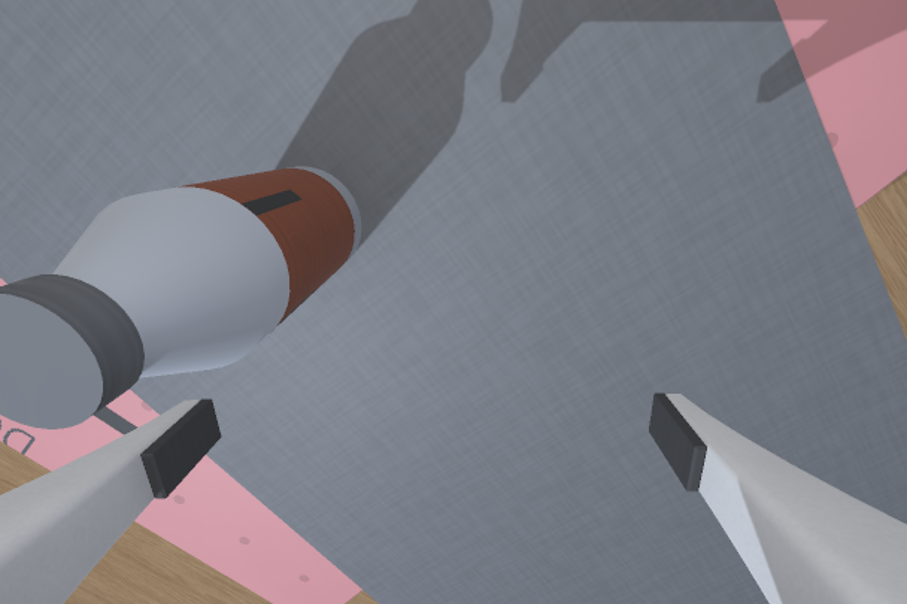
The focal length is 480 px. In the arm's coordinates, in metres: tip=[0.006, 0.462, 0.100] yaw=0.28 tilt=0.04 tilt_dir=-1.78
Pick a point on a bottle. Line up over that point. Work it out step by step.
Bottle: at (169, 288)
Spot straight below the gripper: (462, 256)
Gap right in the image ≈ -0.064 m
Gap up in the image ≈ 0.027 m, ignoring height (the point only appears below the landing spot because of the viewpoint)
Image right, in the arm's axes = (cos(yaw), sin(yaw)) = (cos(0.28), sin(0.28)) = (0.961, 0.276)
Image up, in the arm's axes = (-sin(yaw), cos(yaw)) = (-0.276, 0.961)
Move = gap right × image right + gap up × image up = -0.064 × (0.961, 0.276) + 0.027 × (-0.276, 0.961) = (-0.069, 0.008) m
Goal = tip + move = (0.006, 0.462) + (-0.069, 0.008) = (-0.063, 0.470) m
Length of the move = √((-0.069)² + 0.008²) = 0.069 m
Lined up before the move (within 0.02 m)? 0.069 ≥ 0.02, so no
